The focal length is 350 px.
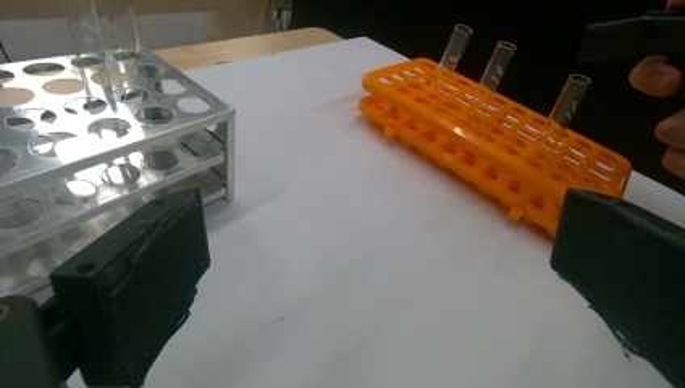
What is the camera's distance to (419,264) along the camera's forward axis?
0.811 feet

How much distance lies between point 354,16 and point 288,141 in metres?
1.214

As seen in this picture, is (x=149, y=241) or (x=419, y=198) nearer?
(x=149, y=241)

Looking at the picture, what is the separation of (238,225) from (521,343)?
197mm

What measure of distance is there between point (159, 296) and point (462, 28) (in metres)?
0.309

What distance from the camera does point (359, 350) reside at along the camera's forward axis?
0.633ft

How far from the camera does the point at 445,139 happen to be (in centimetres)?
33.1

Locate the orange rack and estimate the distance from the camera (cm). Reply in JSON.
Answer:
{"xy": [500, 146], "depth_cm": 29.7}

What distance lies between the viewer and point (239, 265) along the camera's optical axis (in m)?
0.216

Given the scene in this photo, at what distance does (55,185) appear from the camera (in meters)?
0.170

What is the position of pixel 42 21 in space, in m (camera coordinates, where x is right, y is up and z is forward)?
(-1.005, 0.579, 1.172)

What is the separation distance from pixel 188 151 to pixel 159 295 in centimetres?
16.1

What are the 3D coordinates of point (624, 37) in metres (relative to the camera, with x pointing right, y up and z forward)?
(0.190, 0.105, 0.233)

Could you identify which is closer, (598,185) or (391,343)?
(391,343)

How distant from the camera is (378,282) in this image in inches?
9.02

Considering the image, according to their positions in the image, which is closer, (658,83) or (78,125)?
(78,125)

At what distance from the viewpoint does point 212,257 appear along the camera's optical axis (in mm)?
216

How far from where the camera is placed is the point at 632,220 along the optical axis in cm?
7.1
